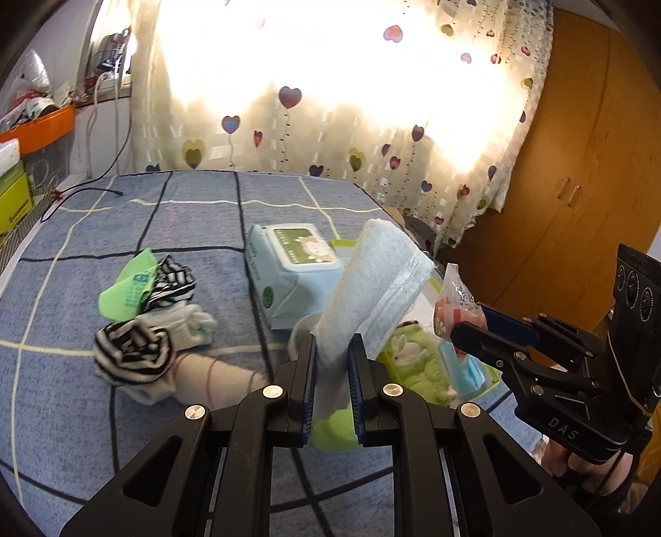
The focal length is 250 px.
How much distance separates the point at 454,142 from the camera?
0.765 metres

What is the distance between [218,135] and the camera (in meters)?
0.486

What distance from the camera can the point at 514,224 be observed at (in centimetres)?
82.1

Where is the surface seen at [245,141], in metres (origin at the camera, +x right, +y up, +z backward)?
(-0.206, 0.338, -0.543)

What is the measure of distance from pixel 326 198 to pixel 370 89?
1.240ft

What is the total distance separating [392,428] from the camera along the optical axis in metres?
0.065

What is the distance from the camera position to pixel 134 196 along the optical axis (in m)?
0.373

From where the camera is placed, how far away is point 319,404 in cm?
12.5

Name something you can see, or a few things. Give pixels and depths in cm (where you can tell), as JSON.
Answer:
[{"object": "folded pale-blue diaper", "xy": [372, 285], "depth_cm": 11.5}, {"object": "bed", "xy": [124, 413]}]

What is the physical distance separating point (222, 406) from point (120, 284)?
172 millimetres

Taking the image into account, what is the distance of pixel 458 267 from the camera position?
42.48 inches

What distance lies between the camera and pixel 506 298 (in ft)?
2.872

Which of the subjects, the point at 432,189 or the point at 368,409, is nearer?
the point at 368,409

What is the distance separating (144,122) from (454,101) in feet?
3.125

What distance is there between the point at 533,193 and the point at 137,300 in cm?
118.7

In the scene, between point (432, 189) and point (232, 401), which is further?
point (432, 189)

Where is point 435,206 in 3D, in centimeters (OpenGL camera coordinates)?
(44.1, 29.3, -96.1)

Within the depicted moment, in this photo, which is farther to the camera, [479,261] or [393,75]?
[479,261]
